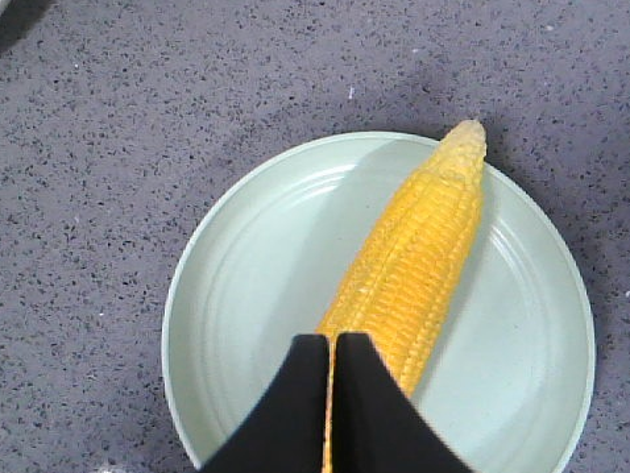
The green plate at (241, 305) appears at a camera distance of 32.0 centimetres.
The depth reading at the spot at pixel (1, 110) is 35.7 centimetres.
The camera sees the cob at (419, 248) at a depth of 27.9 centimetres.
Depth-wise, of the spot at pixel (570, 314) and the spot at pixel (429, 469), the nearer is the spot at pixel (429, 469).
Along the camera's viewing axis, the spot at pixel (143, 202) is 34.3 centimetres out.
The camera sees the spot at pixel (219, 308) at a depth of 31.8 centimetres.
